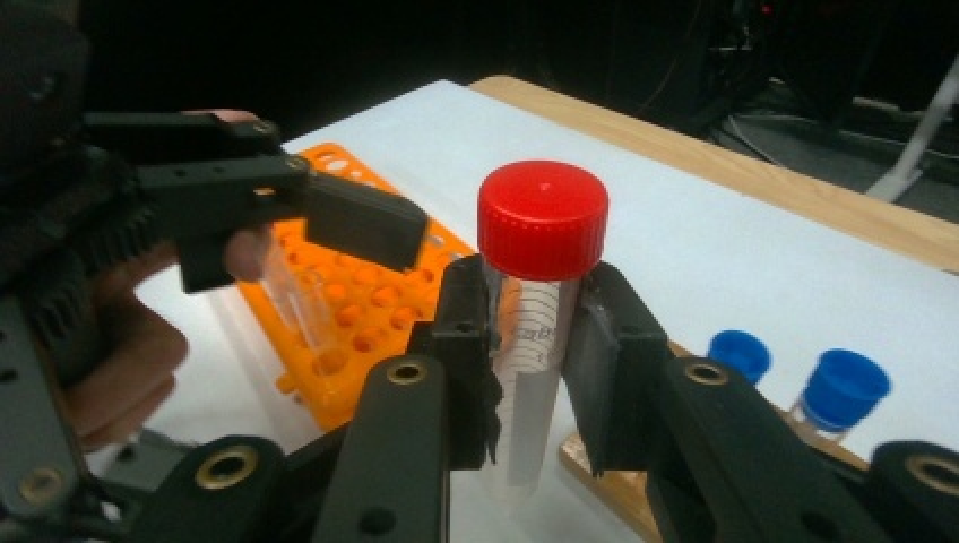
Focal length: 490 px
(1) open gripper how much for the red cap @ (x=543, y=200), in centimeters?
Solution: 1.7 cm.
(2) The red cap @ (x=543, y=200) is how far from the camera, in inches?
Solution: 2.7 in.
